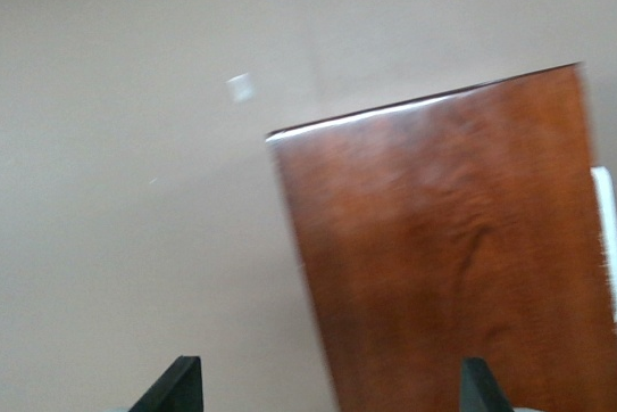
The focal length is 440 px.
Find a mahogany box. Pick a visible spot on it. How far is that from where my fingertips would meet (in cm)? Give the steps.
Where the fingertips would meet: at (332, 374), depth ~ 16.4 cm
Mahogany box: at (448, 294), depth ~ 37.5 cm
Forward = object depth - fingertip depth = 37.5 - 16.4 = 21.1 cm
Right of the fingertips ~ 8.5 cm
Down from the fingertips ~ 1.1 cm
Distance = sqrt(forward**2 + right**2 + down**2) = sqrt(21.1**2 + 8.5**2 + 1.1**2) = 22.8 cm
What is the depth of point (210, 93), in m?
0.55
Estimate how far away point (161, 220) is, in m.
0.57
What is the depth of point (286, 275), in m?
0.59
